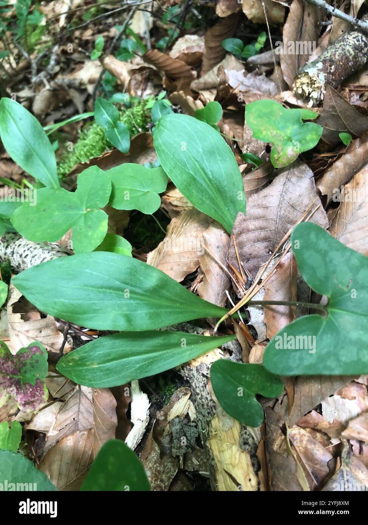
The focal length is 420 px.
Query: Tell me how far it is between the dry brown fallen leaf at (274, 216) and point (54, 351). Answer in a sentence.
Result: They're about 15.9 centimetres apart.
Query: Depth to point (295, 144), please. Tell me briefly.
Result: Roughly 23.5 centimetres from the viewpoint.
Query: What's the range from the camera to the dry brown fallen leaf at (274, 216)? Answer in a sentence.
Result: It's 23.8 centimetres away.
Query: Depth to point (363, 327), please. Answer in a sentence.
Result: I'd say 18.6 centimetres.
Query: Quick one: point (147, 289) or point (54, 351), which is farther out from the camera? Answer in a sentence.
Result: Point (54, 351) lies farther out.
